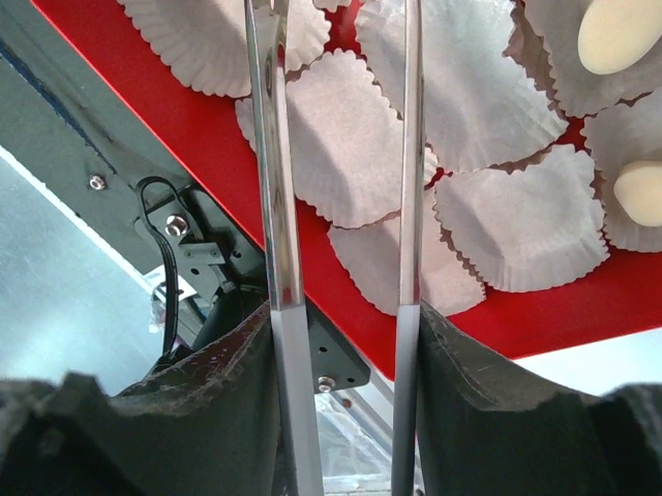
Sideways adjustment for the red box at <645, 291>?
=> right by 5.4 inches
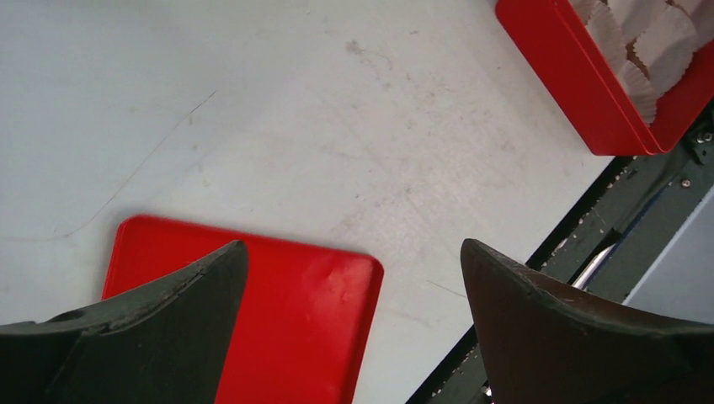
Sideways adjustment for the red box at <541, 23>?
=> right by 6.1 inches
